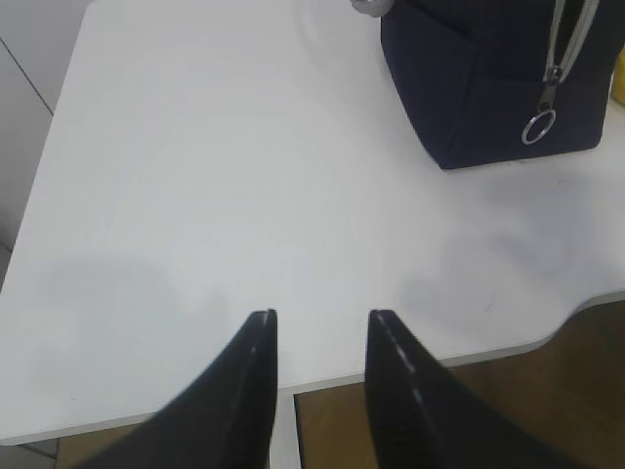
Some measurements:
Relative to the camera, the point at (436, 157) sits at a depth of 40.9 cm.
The lunch bag @ (488, 77) lies at roughly 33.7 cm from the camera.
The point at (590, 413) sits 82.0 cm from the camera.
Measured in 3D, the distance from the lunch bag @ (488, 77) to the point at (489, 353) is 18.7 cm.
From the lens, the point at (194, 153) is about 45.2 cm away.
Looking through the camera, the point at (587, 93) is about 35.4 cm away.
The camera depth at the point at (472, 75) is 34.1 cm.
